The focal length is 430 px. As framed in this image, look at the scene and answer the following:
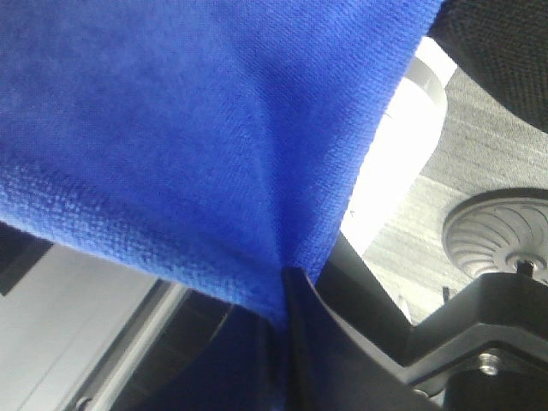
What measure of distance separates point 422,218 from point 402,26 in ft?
2.940

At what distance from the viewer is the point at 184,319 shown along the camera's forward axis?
0.347m

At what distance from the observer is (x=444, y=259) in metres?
1.023

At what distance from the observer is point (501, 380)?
0.181 meters

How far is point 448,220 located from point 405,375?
0.757 m

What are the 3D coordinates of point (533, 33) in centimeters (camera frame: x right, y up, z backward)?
(6.8, 4.1, -11.3)

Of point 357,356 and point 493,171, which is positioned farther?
point 493,171

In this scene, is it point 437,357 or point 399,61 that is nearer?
point 399,61

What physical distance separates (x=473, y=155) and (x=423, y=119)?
51.6 centimetres

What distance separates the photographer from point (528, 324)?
0.169 m

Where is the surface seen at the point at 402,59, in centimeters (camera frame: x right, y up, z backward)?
(3.8, 3.9, -12.9)

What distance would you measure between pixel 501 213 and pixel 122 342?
2.451 ft

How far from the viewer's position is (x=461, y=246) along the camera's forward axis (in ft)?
3.047

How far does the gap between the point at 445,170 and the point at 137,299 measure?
0.686 meters

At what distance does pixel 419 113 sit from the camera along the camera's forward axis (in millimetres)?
358

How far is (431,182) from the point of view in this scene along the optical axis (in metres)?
0.889

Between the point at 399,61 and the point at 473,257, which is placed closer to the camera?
the point at 399,61

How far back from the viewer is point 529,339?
0.169 m

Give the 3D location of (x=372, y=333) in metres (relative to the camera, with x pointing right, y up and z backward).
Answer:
(0.056, -0.082, -0.246)

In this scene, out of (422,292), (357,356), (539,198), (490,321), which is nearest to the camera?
(357,356)

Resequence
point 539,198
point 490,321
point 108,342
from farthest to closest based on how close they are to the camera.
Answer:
1. point 539,198
2. point 108,342
3. point 490,321

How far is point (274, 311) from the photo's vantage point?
0.091 meters

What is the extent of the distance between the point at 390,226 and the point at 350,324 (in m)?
0.808
